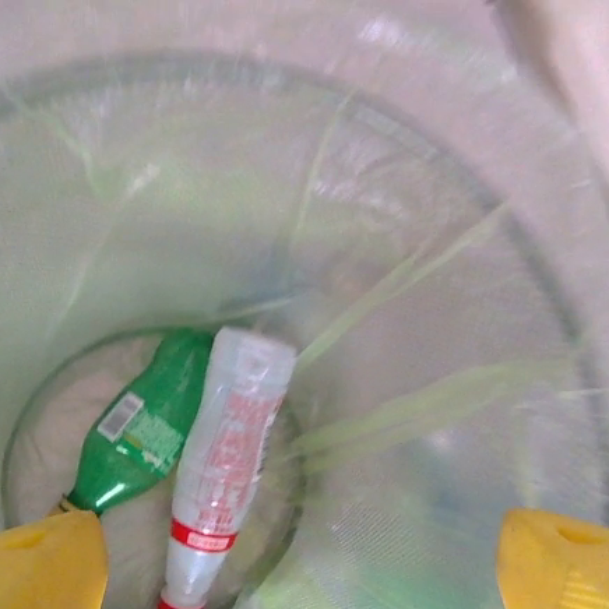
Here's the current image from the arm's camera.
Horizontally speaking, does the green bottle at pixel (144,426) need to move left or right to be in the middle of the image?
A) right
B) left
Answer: A
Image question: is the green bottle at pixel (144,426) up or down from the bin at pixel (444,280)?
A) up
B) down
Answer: B
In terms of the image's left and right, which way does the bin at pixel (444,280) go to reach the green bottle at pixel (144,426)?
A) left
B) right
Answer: A
